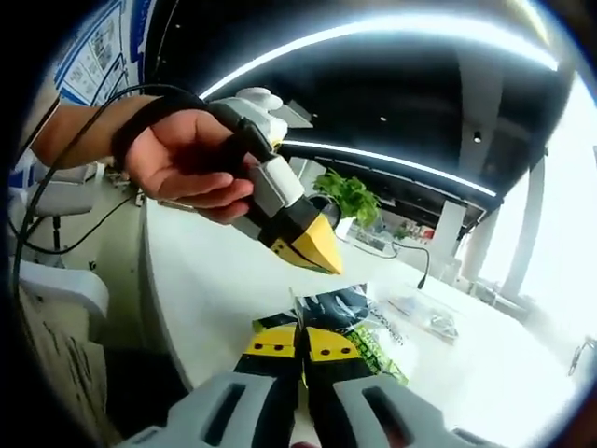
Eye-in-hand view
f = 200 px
Say how far the spot at (235,86) is from the spot at (318,61). (Unit: m) Tell me briefly. -> Just about 2.18m.
Check which of the spot at (215,77) and the spot at (209,269) is farther from the camera. Answer in a sentence. -> The spot at (215,77), it's more distant.
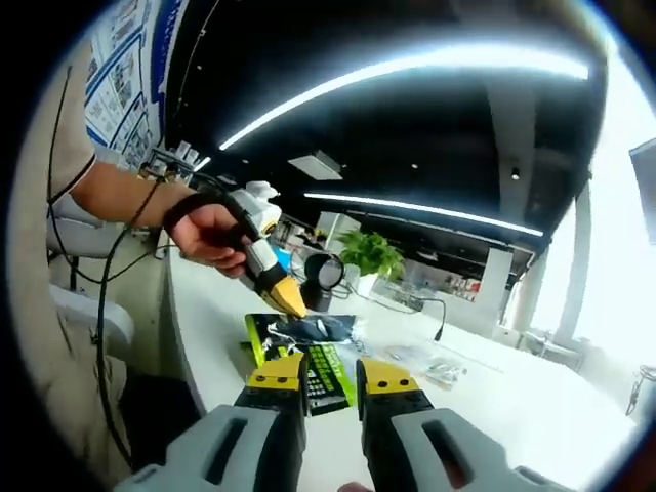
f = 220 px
Say how far the spot at (257,129) is from the spot at (343,185). (Unit: m) Tell me briefly. -> Just about 2.30m.
Check which of the spot at (231,126) and the spot at (480,157) is farther from the camera. Answer in a sentence. -> The spot at (231,126), it's more distant.
